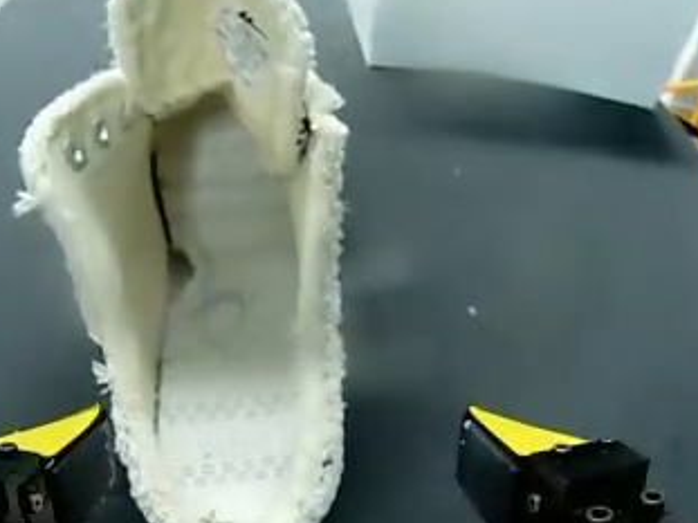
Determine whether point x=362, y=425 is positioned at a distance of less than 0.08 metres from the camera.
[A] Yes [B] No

[B] No

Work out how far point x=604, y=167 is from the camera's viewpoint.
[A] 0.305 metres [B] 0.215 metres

[A] 0.305 metres

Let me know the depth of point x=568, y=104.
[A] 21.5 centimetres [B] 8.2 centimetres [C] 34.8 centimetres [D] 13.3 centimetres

[C] 34.8 centimetres

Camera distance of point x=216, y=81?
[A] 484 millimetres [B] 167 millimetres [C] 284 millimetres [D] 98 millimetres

[B] 167 millimetres

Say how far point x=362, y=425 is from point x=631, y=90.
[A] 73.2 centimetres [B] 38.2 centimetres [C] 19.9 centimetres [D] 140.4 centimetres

[B] 38.2 centimetres

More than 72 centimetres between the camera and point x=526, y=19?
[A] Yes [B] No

[B] No

